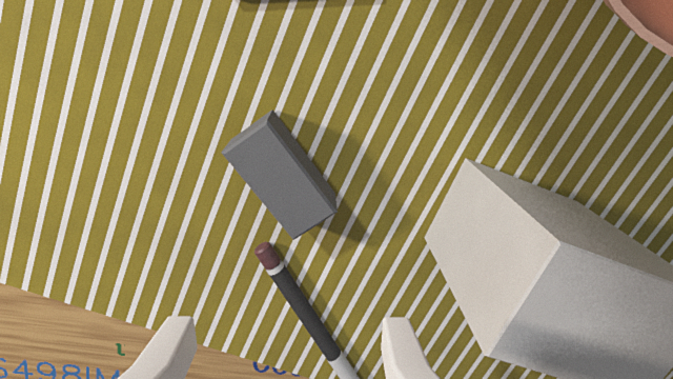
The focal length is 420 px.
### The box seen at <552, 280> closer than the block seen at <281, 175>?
yes

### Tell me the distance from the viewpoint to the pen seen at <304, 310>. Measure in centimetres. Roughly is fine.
around 22 centimetres

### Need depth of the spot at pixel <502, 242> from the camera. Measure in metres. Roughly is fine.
around 0.15 metres

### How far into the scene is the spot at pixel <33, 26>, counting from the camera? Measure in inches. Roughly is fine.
around 7 inches

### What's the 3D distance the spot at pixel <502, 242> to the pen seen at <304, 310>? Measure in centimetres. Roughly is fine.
around 11 centimetres

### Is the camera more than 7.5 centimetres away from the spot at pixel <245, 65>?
yes

